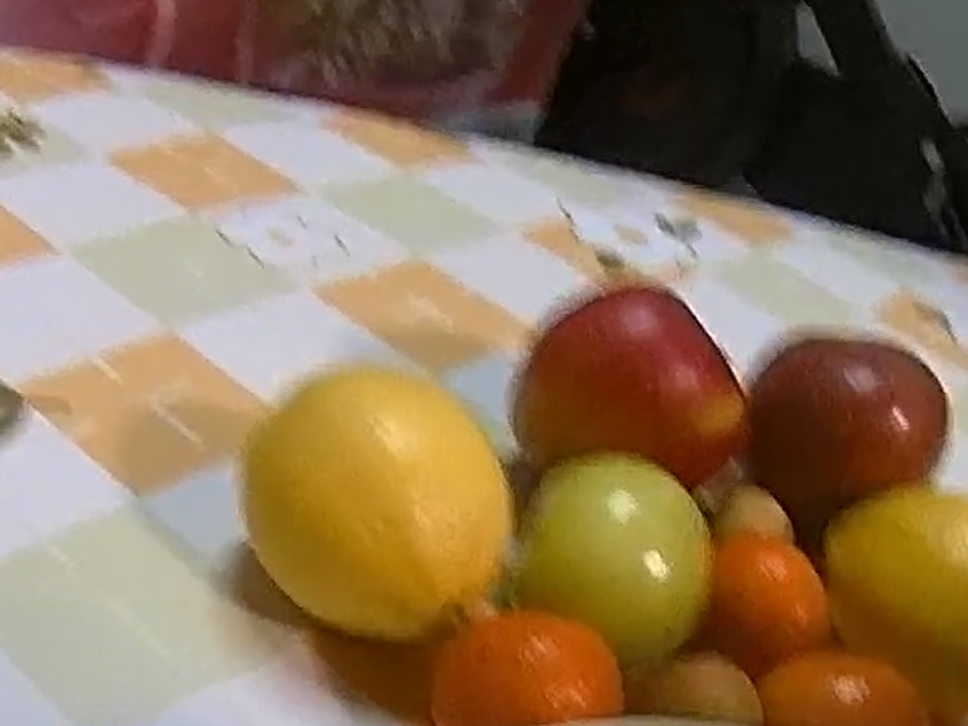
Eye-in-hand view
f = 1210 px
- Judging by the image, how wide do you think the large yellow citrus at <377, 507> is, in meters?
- roughly 0.053 m
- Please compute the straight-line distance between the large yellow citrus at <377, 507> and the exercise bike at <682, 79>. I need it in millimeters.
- roughly 1289 mm
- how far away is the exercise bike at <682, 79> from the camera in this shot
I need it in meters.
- roughly 1.373 m
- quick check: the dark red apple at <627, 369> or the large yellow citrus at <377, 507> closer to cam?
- the large yellow citrus
